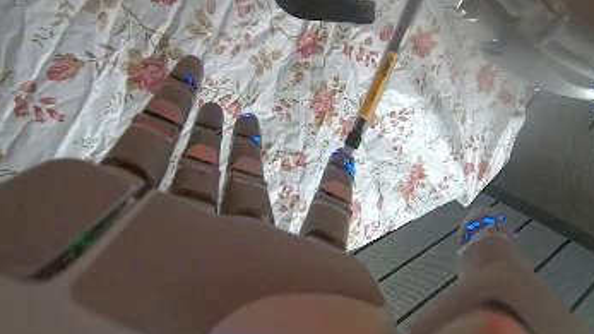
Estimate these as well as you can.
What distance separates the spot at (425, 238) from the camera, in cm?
209.2cm

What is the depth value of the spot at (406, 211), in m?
1.070m

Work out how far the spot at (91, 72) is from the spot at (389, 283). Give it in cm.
168.0cm

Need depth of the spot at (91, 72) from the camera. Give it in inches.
21.1in

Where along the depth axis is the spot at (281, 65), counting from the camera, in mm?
687mm

